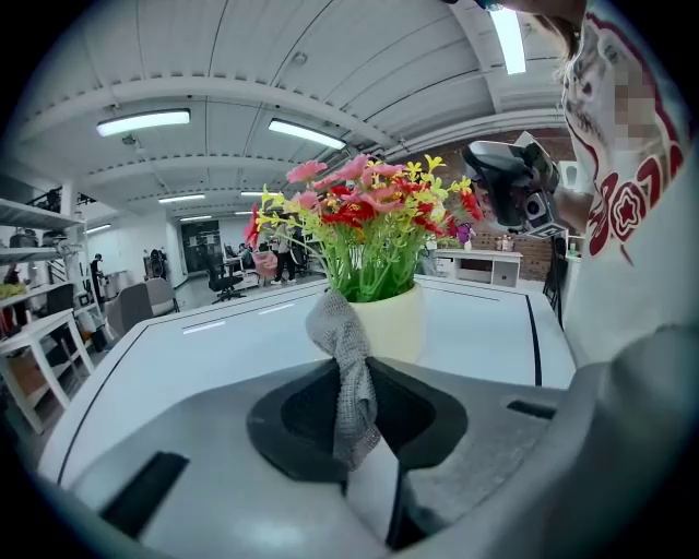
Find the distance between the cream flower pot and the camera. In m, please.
About 0.137 m
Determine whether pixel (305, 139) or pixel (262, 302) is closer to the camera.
Pixel (262, 302)
